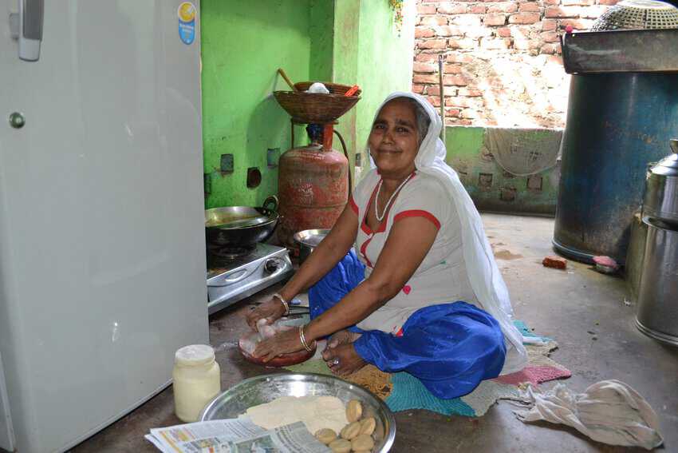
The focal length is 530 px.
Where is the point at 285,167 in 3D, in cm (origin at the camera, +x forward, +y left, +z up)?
(340, 34, 38)

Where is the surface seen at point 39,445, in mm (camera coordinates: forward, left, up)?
(1402, 798, -582)

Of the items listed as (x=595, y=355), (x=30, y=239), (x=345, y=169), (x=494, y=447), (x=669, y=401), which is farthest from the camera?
(x=345, y=169)

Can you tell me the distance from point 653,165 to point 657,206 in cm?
29

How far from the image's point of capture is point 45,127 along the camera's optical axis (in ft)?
4.18

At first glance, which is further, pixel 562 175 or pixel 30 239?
pixel 562 175

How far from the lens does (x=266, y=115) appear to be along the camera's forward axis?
139 inches

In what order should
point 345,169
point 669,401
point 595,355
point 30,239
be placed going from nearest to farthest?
point 30,239 < point 669,401 < point 595,355 < point 345,169

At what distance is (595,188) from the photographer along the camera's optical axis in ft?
11.7

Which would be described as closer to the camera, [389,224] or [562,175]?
[389,224]

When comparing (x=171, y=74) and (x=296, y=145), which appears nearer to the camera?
(x=171, y=74)

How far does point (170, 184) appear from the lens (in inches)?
67.2

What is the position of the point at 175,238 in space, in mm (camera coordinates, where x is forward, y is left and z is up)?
(1765, 549, -40)

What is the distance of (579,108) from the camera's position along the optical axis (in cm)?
364

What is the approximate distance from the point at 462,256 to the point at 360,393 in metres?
0.63

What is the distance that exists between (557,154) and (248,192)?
333 centimetres

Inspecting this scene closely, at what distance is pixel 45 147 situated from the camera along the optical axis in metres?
1.29

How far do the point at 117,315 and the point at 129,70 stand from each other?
0.71 metres

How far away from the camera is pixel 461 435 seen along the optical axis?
1.67 metres

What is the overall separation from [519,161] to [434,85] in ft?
4.73

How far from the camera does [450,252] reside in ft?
6.28

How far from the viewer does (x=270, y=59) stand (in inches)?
138

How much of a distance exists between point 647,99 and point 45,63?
11.0 feet
